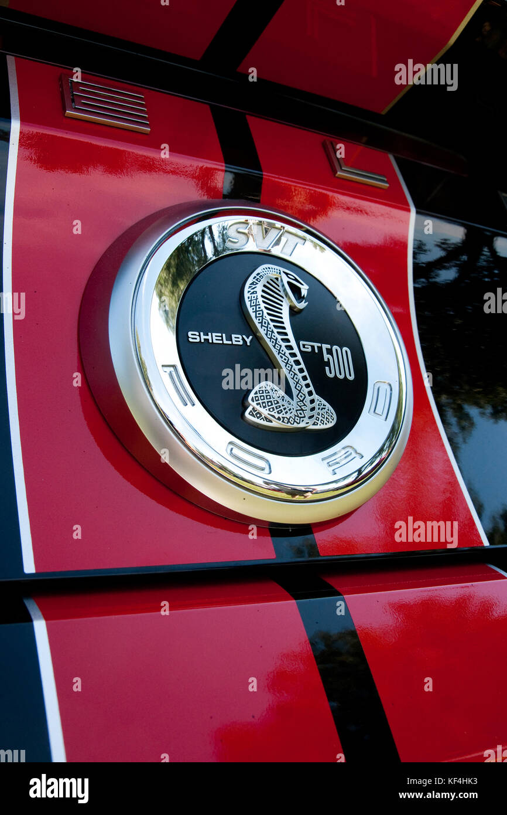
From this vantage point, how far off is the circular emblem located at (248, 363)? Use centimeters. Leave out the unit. 37.0
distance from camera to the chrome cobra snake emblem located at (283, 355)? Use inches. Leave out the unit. 14.9
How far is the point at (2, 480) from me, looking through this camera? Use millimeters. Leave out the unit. 322
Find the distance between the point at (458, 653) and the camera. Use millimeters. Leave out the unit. 369
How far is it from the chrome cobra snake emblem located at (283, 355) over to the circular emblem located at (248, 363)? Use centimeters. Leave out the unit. 1.8
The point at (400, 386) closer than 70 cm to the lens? yes
